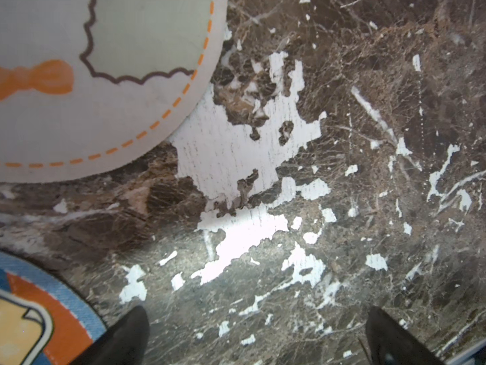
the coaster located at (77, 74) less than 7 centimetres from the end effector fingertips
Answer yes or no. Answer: No
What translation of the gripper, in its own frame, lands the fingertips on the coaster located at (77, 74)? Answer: Left by 8.2 centimetres; up by 8.6 centimetres; forward by 5.1 centimetres
